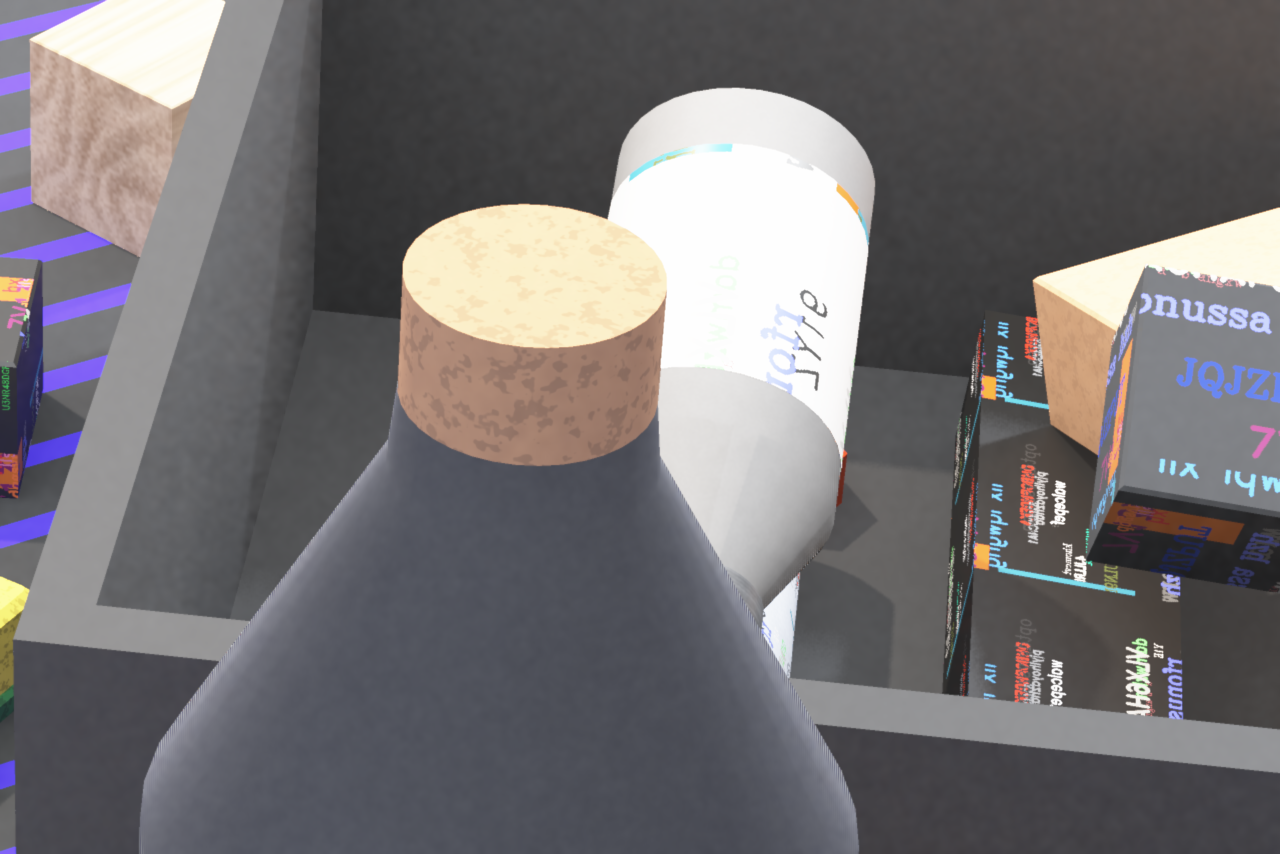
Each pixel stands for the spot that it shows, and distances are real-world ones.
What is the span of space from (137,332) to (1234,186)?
0.965ft

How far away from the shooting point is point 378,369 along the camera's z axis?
1057mm

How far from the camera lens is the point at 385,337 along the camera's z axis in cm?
106.9

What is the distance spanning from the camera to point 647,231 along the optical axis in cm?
88.7

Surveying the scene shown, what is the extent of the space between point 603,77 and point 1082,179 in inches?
4.34

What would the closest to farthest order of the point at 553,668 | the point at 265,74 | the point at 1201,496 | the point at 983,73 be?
1. the point at 553,668
2. the point at 1201,496
3. the point at 265,74
4. the point at 983,73

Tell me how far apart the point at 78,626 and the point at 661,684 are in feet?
0.867

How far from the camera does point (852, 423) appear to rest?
1052mm

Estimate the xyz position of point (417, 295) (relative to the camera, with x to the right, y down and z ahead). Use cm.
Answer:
(-2.5, -1.5, 51.6)

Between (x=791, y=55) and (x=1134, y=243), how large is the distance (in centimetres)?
9.1

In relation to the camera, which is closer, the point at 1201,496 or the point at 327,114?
the point at 1201,496

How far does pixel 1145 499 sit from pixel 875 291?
22.0 centimetres

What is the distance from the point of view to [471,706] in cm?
52.5

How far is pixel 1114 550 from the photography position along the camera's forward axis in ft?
2.866

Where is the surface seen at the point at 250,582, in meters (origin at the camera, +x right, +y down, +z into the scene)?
(-0.083, 0.033, 0.987)

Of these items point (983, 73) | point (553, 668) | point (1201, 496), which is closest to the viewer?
point (553, 668)

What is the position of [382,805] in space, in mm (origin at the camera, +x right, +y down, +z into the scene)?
(-29, 43, 528)

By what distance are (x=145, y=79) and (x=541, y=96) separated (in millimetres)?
100

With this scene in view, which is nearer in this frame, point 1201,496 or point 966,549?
point 1201,496

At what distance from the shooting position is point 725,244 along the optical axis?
2.880 ft

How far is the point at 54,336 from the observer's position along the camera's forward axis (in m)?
1.065

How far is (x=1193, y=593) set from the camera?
1.006 meters

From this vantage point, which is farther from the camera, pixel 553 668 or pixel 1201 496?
pixel 1201 496
